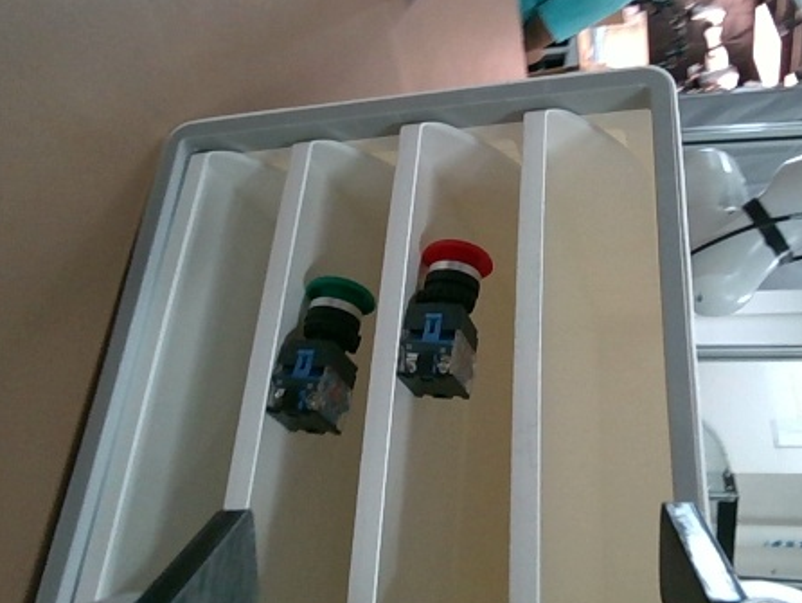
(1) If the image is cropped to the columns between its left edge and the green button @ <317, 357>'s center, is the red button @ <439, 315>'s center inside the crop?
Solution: no
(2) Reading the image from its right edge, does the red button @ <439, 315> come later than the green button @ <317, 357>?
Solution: no
